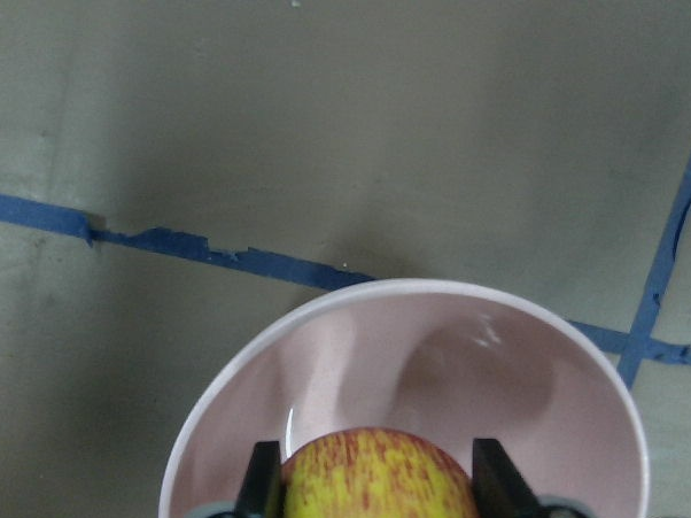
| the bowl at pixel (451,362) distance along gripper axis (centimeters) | 6 |
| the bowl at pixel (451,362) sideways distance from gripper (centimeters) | right: 4 |
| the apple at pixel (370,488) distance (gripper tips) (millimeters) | 33 |
